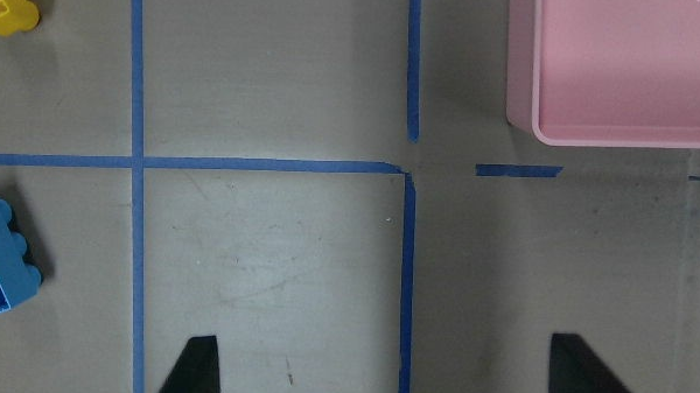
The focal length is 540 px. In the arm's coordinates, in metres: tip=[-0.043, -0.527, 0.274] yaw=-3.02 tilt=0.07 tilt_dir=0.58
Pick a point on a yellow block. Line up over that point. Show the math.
Yellow block: pixel (0, 11)
Going straight down, the gripper lands at: (380, 169)
Offset right in the picture: about -0.305 m
Offset up in the picture: about 0.133 m
Picture right, in the arm's axes = (cos(yaw), sin(yaw)) = (cos(-3.02), sin(-3.02)) = (-0.993, -0.121)
Picture up, in the arm's axes = (-sin(yaw), cos(yaw)) = (0.121, -0.993)
Move = offset right * picture right + offset up * picture up = -0.305 * (-0.993, -0.121) + 0.133 * (0.121, -0.993) = (0.319, -0.095) m
Goal = tip + move = (-0.043, -0.527) + (0.319, -0.095) = (0.276, -0.622) m
Distance to move = sqrt(0.319^2 + (-0.095)^2) = 0.333 m
Lined up before the move (within 0.02 m)? 0.333 >= 0.02, so no
